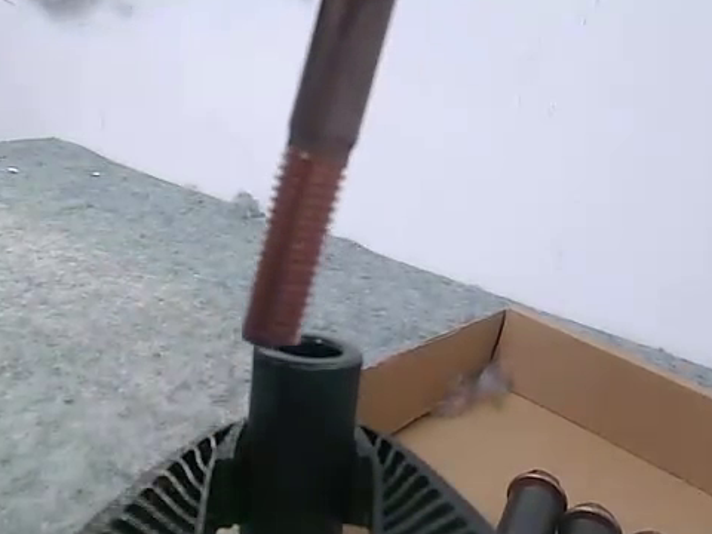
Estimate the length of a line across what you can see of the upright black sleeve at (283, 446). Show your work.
Actual size ≈ 2.0 cm
Edge pixels: (240, 443), (355, 451)
Size in the image = √((355 - 240)² + (451 - 443)²) = 115 px
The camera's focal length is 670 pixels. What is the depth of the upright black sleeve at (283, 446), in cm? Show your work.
Distance from the camera = focal length × actual size / size in the image = 670 × 2.0 / 115 = 11.7 cm
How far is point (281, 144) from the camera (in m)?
0.533
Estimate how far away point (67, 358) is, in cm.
31.2
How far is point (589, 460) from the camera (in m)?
0.291
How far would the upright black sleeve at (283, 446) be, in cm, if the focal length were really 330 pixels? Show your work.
Distance from the camera = focal length × actual size / size in the image = 330 × 2.0 / 115 = 5.7 cm
